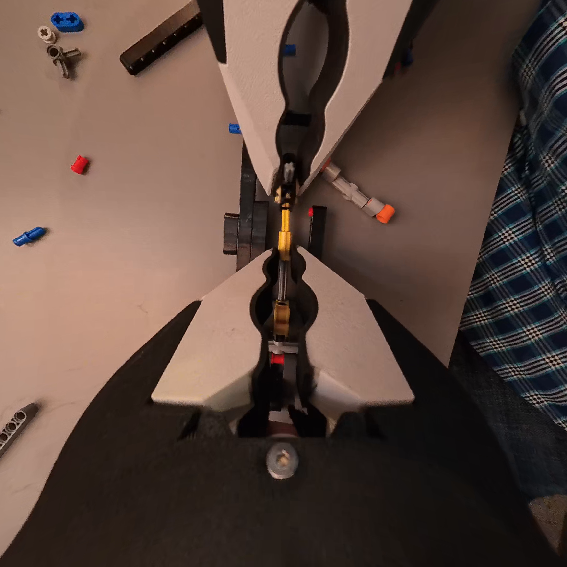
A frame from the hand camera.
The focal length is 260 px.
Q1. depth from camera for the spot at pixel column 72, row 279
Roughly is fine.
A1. Approximately 0.16 meters.

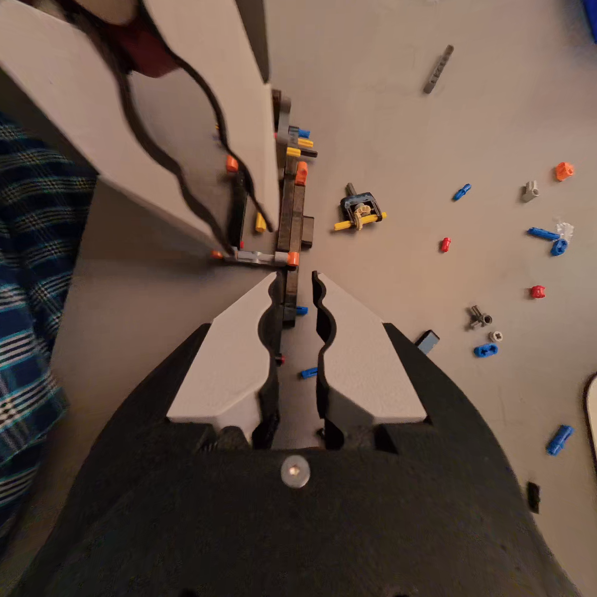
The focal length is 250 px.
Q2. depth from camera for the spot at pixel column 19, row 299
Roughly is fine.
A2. Approximately 0.11 meters.

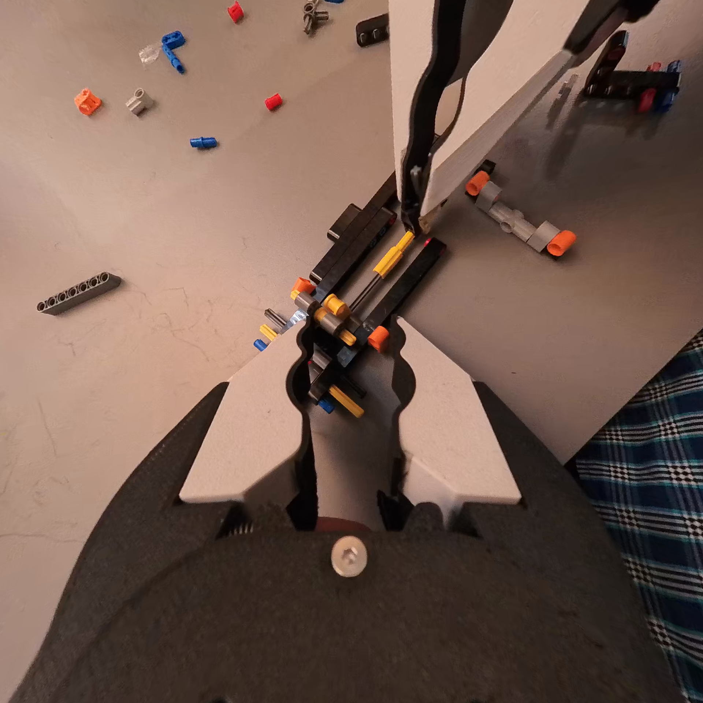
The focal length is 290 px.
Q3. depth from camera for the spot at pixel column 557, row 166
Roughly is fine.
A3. Approximately 0.15 meters.

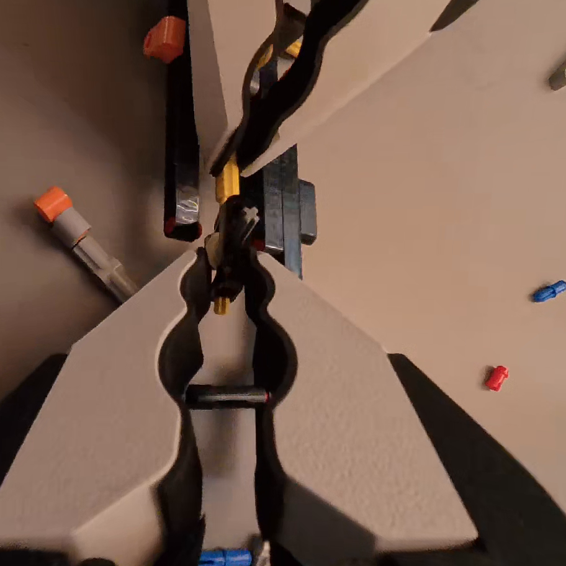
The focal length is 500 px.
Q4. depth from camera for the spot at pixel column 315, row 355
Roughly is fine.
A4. Approximately 0.09 meters.

